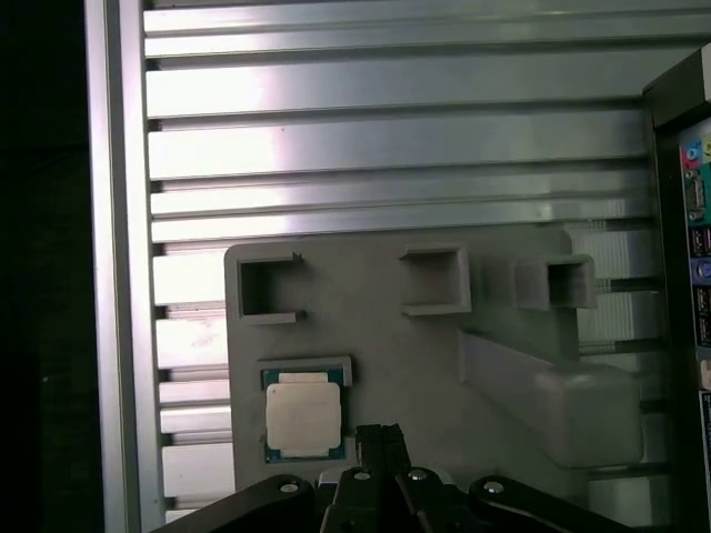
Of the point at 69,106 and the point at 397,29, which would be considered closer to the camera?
the point at 397,29

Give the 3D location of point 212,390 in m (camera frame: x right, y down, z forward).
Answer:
(-0.088, 0.075, 0.276)

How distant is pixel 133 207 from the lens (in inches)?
10.97

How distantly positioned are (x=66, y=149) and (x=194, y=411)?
1114 millimetres

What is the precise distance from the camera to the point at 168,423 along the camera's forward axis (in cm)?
27.5

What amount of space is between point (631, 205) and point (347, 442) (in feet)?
0.772

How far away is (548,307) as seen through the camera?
0.236 m

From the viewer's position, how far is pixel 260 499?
9.9cm

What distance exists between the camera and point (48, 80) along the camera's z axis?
1.103 meters

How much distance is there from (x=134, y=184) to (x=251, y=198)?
75 mm

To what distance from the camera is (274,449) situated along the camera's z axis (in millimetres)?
255

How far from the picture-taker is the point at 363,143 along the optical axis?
0.282 metres

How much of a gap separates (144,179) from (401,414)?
21.9 centimetres

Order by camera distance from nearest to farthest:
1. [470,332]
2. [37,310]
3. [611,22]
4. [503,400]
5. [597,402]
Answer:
[597,402], [503,400], [470,332], [611,22], [37,310]

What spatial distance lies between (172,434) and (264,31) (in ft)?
0.868

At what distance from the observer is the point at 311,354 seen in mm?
272

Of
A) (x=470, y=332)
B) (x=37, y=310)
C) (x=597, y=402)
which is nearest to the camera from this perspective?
(x=597, y=402)

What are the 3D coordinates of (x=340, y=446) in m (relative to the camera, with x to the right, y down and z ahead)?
(-0.008, 0.103, 0.258)

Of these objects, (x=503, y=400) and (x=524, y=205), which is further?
(x=524, y=205)

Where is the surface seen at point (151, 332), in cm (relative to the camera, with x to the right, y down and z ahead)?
(-12.7, 3.9, 27.6)

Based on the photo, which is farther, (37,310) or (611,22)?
(37,310)

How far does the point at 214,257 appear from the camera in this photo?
0.279m

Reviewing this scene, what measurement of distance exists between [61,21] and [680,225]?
55.26 inches
